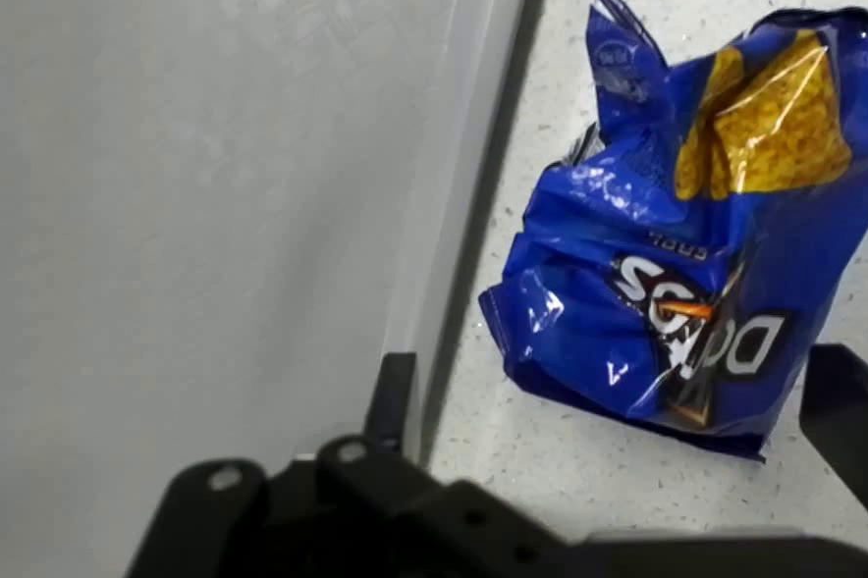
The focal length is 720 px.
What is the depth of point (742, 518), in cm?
27.2
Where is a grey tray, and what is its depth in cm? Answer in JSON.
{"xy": [167, 133], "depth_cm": 24.1}
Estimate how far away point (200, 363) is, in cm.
26.5
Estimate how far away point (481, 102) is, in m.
0.219
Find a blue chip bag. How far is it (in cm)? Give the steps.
Pixel: (703, 207)
Endpoints: (620, 419), (778, 12)
Span in the image = sqrt((778 - 620)**2 + (419 - 12)**2) = 437 px
Physical span ~ 11.5 cm
Distance from the camera = focal length * physical span / span in the image = 720 * 11.5 / 437 = 18.9 cm
